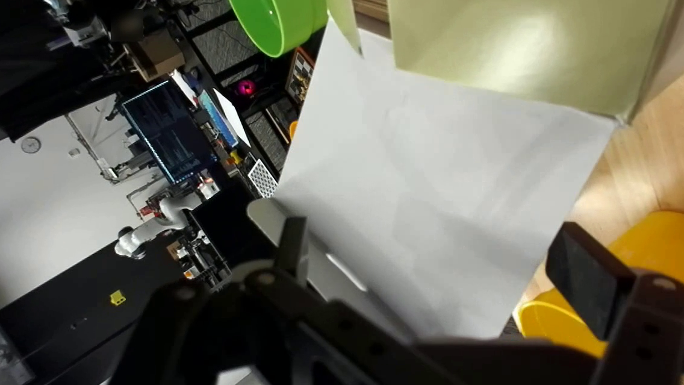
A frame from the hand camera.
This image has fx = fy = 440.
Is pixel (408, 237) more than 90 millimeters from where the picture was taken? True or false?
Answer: true
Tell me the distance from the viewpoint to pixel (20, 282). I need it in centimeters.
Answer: Depth: 548.5 centimeters.
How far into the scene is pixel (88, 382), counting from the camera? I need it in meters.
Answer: I'd estimate 5.331 meters.
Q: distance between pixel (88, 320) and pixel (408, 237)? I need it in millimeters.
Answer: I'd say 6271 millimeters.
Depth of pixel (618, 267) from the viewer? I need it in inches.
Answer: Close to 4.9 inches.
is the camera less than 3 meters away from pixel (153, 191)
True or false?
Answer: false
